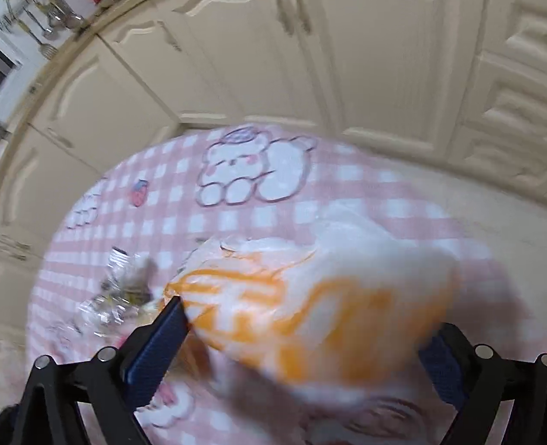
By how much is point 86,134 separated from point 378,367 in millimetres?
1153

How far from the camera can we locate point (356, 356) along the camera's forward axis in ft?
0.23

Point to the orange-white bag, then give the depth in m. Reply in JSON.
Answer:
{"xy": [329, 302], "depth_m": 0.076}

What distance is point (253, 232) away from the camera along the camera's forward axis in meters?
0.15

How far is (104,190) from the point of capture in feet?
0.74

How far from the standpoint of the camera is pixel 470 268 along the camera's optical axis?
0.335ft

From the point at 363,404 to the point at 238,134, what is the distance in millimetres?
182

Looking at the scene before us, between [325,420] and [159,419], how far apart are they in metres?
0.11

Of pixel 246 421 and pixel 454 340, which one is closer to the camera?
pixel 454 340

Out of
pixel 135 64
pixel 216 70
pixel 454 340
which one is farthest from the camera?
pixel 135 64

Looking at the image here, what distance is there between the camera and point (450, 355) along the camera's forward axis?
0.06m

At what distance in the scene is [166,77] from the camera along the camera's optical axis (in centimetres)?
87.2

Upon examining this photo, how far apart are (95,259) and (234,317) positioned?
183mm

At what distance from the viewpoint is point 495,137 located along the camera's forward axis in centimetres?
49.5

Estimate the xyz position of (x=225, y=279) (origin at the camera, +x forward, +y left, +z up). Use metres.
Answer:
(0.099, 0.018, -0.022)

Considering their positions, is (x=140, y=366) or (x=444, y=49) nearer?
(x=140, y=366)

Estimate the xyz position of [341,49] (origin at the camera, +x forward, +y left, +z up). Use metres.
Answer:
(0.513, -0.150, 0.405)

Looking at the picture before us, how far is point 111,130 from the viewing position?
3.039 feet
